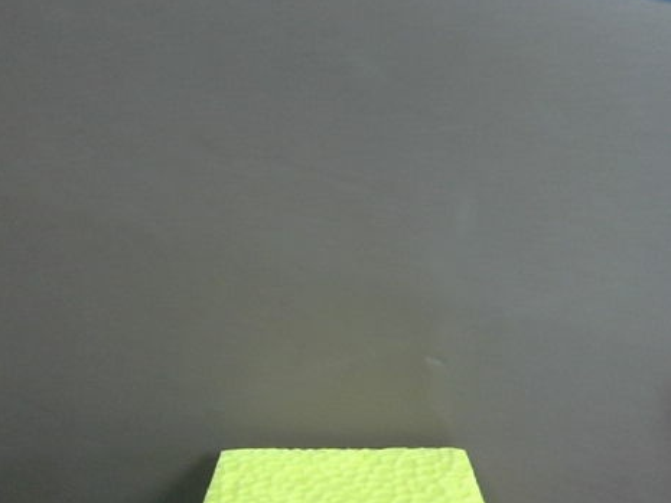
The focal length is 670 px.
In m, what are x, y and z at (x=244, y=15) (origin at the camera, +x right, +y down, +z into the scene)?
(-0.020, -0.053, 0.150)

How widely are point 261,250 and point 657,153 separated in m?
0.089

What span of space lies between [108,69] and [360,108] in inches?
2.32

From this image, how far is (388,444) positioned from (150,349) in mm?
63

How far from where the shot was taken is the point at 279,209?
0.512ft

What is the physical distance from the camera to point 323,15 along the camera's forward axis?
0.489ft

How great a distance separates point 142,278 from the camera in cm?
16.1

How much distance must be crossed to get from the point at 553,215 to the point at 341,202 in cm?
4.7

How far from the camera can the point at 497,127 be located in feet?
0.493

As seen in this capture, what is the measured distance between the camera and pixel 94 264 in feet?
0.528

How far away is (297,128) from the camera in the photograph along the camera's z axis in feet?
0.502

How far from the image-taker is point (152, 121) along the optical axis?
155 mm

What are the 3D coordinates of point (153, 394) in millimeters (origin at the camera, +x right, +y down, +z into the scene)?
(-46, 36, 165)

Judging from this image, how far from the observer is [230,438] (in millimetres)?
165

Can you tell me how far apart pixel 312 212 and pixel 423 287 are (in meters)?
0.031

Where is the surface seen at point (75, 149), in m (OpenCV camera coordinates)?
(-0.062, -0.024, 0.157)

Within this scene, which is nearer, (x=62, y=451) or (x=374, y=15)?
(x=374, y=15)

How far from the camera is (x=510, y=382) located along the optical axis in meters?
0.158
